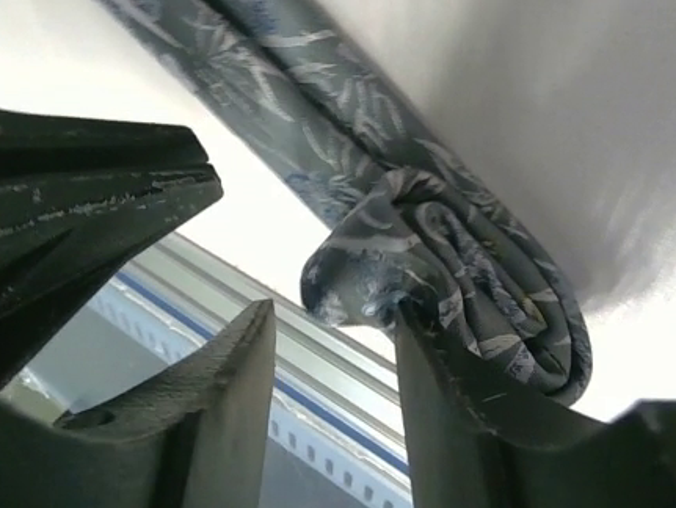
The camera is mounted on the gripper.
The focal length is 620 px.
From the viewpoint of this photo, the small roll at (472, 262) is 14 cm away.
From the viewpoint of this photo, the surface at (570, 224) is 14 cm away.
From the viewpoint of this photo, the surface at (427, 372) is 11 cm away.
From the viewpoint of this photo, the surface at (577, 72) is 12 cm away.
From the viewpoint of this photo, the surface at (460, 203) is 14 cm away.
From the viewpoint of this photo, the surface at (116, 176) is 13 cm away.
